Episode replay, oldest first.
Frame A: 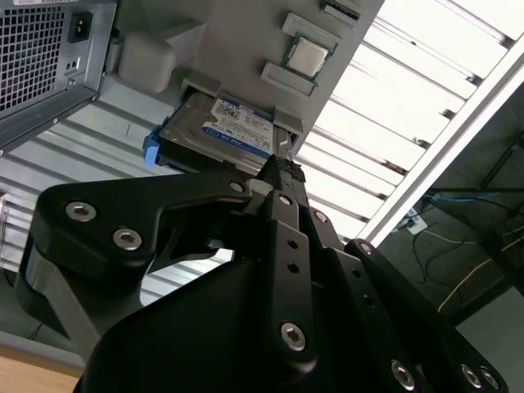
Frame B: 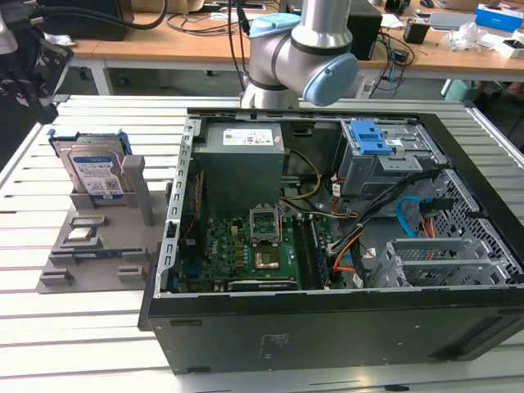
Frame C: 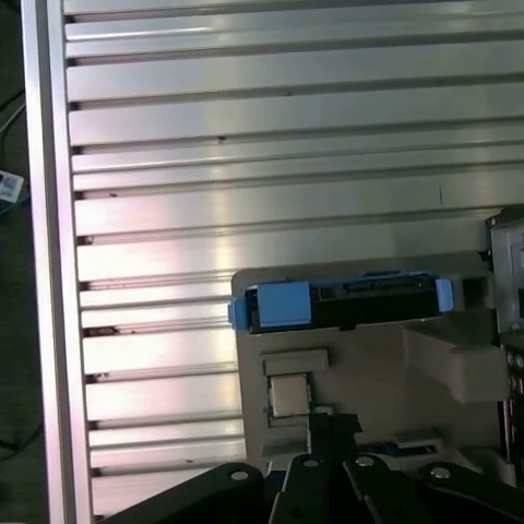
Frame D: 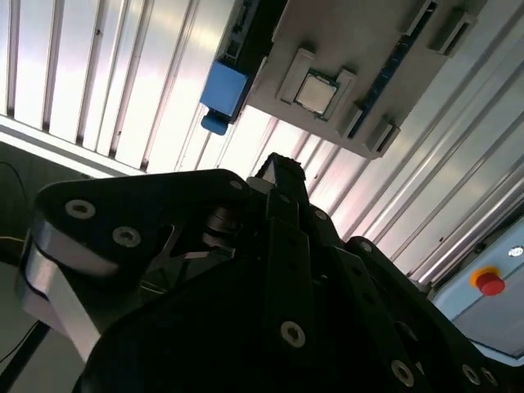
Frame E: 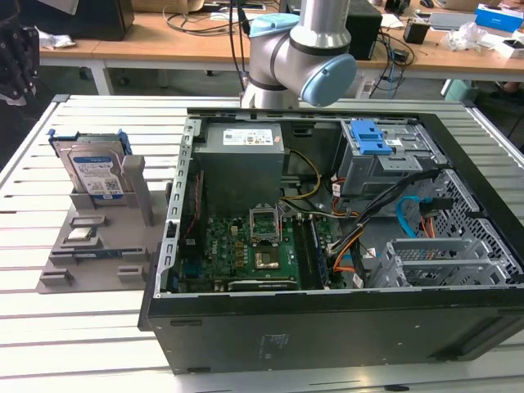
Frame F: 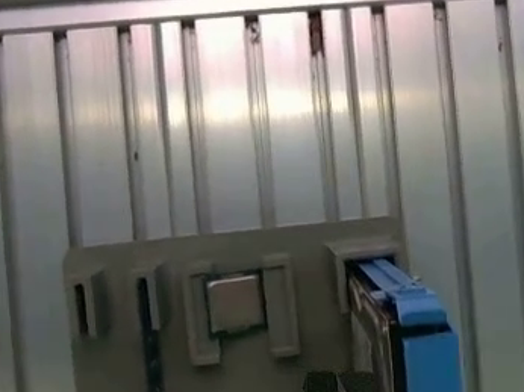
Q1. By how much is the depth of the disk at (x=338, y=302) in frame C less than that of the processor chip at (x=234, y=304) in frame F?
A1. 13.3 centimetres

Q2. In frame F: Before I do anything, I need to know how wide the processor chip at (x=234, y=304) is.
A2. Approx. 3.1 centimetres

